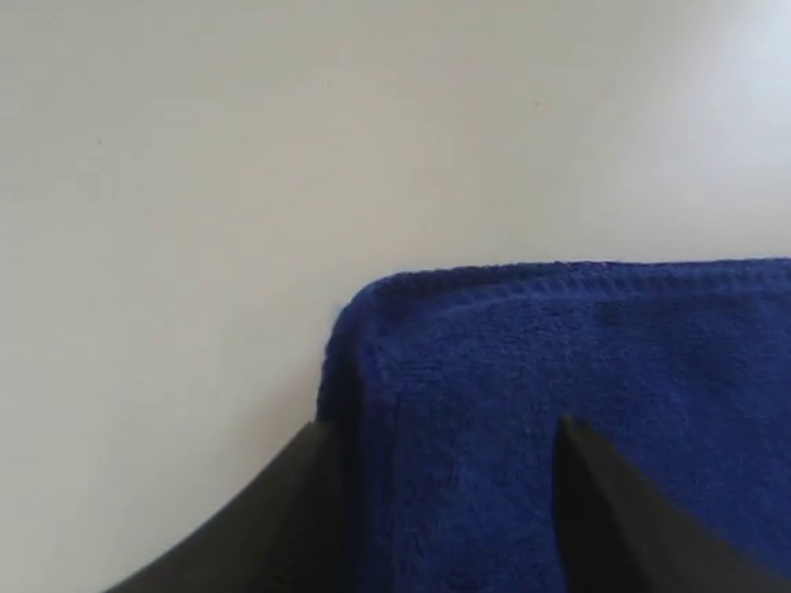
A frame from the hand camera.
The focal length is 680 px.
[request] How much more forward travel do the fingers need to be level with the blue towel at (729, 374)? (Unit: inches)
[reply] Looks like 1.8 inches.
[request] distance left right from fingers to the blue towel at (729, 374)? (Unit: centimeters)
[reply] Around 6.9 centimeters right.
